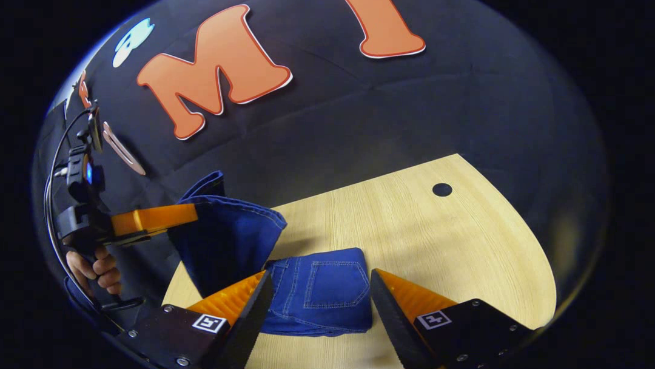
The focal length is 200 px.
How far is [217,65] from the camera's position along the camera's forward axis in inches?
11.30

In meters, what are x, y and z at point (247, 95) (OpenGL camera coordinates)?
(-0.170, 0.222, -0.356)

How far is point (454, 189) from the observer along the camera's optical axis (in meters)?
0.429

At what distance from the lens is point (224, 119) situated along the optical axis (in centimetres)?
38.8

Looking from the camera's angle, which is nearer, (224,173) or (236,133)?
(236,133)

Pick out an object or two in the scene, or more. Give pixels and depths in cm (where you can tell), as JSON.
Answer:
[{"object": "jeans", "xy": [315, 297], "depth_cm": 29.9}, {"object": "cable", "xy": [49, 182]}, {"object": "tabletop", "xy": [449, 249], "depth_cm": 30.3}]

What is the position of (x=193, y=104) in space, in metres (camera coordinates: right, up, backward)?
(-0.311, 0.220, -0.340)

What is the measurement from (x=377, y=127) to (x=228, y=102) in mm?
358

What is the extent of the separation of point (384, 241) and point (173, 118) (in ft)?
2.007

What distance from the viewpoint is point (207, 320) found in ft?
0.183

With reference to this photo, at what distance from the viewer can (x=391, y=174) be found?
581 millimetres

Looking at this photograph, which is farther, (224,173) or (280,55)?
(224,173)

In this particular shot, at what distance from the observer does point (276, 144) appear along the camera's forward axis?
462 millimetres

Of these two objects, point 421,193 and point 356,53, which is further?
point 421,193

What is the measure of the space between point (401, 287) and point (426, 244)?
0.279 m

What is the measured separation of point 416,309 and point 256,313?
0.313 ft

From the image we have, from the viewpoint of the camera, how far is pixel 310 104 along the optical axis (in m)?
0.394

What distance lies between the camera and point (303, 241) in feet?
1.542
